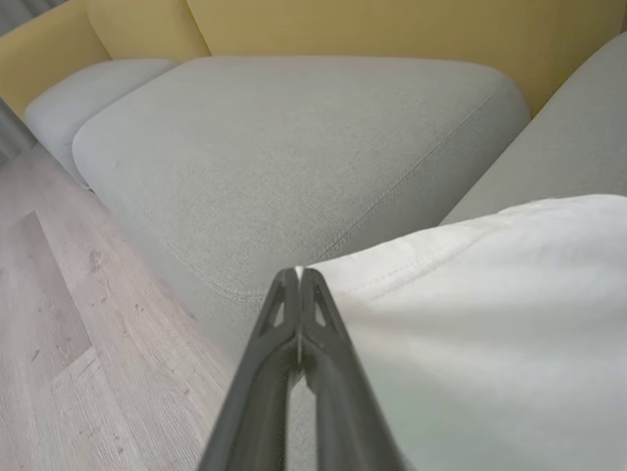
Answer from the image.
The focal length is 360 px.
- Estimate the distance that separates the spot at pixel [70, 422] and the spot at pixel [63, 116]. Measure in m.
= 1.09
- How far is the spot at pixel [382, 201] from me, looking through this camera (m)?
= 0.43
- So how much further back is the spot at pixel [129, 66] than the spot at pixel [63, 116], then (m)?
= 0.21
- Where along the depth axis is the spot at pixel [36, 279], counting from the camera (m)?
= 1.20
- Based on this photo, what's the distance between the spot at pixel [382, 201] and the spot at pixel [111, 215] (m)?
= 1.26
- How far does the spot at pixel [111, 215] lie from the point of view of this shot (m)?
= 1.36
